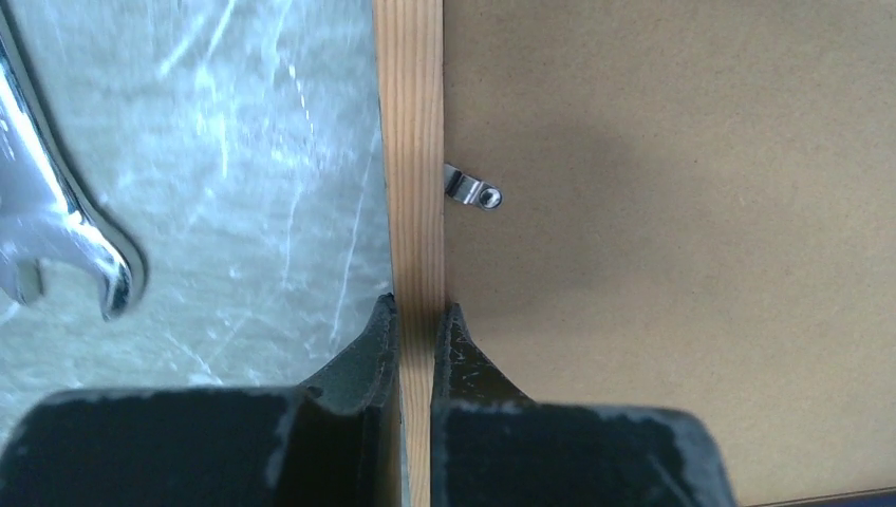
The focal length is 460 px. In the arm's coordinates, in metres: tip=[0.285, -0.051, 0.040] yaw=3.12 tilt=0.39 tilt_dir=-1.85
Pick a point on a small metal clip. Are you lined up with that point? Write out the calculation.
Small metal clip: pixel (474, 192)
Going straight down, the gripper lands at: (423, 263)
Gap right in the picture ≈ 0.017 m
Gap up in the picture ≈ 0.031 m
Picture right, in the arm's axes = (cos(yaw), sin(yaw)) = (cos(3.12), sin(3.12)) = (-1.000, 0.022)
Picture up, in the arm's axes = (-sin(yaw), cos(yaw)) = (-0.022, -1.000)
Move = gap right * picture right + gap up * picture up = 0.017 * (-1.000, 0.022) + 0.031 * (-0.022, -1.000) = (-0.018, -0.031) m
New position = tip + move = (0.285, -0.051) + (-0.018, -0.031) = (0.267, -0.082) m
Distance to move = sqrt((-0.018)^2 + (-0.031)^2) = 0.036 m
Lined up (within 0.02 m)? 0.036 >= 0.02, so no
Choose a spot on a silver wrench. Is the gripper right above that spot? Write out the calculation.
Silver wrench: pixel (54, 227)
Going straight down, the gripper lands at: (423, 263)
Gap right in the picture ≈ -0.125 m
Gap up in the picture ≈ 0.021 m
Picture right, in the arm's axes = (cos(yaw), sin(yaw)) = (cos(3.12), sin(3.12)) = (-1.000, 0.022)
Picture up, in the arm's axes = (-sin(yaw), cos(yaw)) = (-0.022, -1.000)
Move = gap right * picture right + gap up * picture up = -0.125 * (-1.000, 0.022) + 0.021 * (-0.022, -1.000) = (0.125, -0.024) m
New position = tip + move = (0.285, -0.051) + (0.125, -0.024) = (0.410, -0.075) m
Distance to move = sqrt(0.125^2 + (-0.024)^2) = 0.127 m
Lined up (within 0.02 m)? 0.127 >= 0.02, so no
